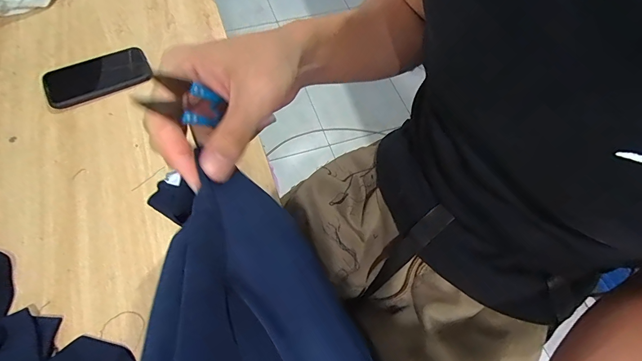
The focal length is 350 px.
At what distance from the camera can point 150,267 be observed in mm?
441

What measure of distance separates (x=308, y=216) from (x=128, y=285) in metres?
0.236

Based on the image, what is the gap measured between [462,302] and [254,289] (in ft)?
0.903

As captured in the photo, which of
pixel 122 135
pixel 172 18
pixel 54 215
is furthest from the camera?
pixel 172 18

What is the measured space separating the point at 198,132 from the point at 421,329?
0.336 meters

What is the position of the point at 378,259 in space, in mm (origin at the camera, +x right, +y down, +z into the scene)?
(73, 101, 450)

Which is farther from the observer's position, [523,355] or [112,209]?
[112,209]

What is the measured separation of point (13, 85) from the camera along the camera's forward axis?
57.5 cm

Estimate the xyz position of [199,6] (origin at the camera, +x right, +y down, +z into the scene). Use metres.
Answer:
(-0.231, -0.332, 0.674)

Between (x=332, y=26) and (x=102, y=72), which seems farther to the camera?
(x=102, y=72)

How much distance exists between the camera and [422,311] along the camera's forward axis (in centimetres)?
40.2

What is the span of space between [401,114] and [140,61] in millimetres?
1179

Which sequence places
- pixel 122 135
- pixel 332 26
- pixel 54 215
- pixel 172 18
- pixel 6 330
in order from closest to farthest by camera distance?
1. pixel 332 26
2. pixel 6 330
3. pixel 54 215
4. pixel 122 135
5. pixel 172 18

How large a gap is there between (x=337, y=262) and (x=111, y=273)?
0.280 metres

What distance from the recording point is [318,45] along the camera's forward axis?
12.19 inches

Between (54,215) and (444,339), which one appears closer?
(444,339)

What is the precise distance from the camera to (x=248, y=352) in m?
0.183

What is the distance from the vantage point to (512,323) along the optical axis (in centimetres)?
38.9

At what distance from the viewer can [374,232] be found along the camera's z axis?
1.538 feet

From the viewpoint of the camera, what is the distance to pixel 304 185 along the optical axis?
0.498 m

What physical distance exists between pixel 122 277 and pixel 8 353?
0.123 meters

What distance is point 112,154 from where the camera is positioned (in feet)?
1.675

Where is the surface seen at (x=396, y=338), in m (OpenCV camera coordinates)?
(0.089, 0.186, 0.418)
